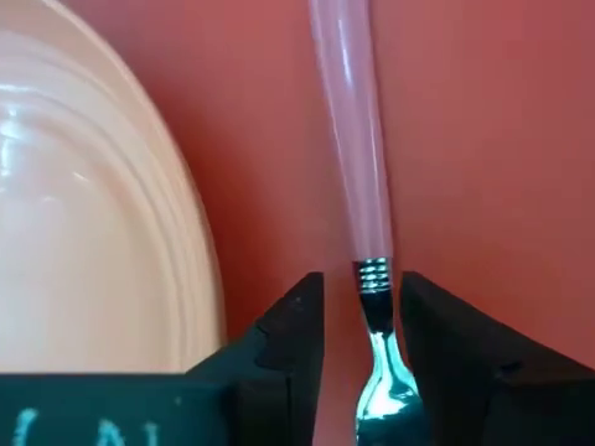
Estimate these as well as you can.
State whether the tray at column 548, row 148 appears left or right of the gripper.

right

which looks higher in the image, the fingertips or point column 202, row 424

The fingertips

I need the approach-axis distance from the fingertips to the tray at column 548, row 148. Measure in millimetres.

19

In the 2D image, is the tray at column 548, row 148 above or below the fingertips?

Above

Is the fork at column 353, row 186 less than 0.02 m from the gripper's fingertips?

No

